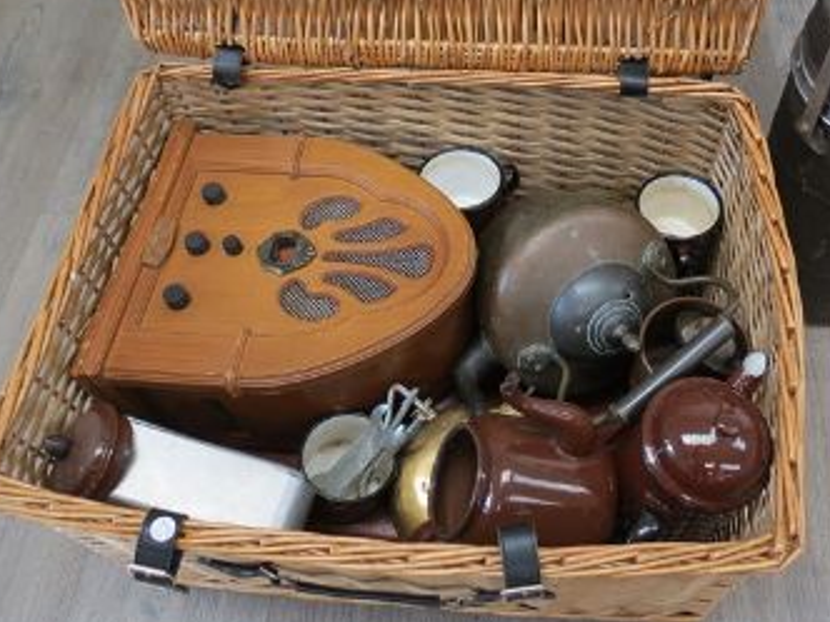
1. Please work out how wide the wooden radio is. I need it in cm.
24.0 centimetres
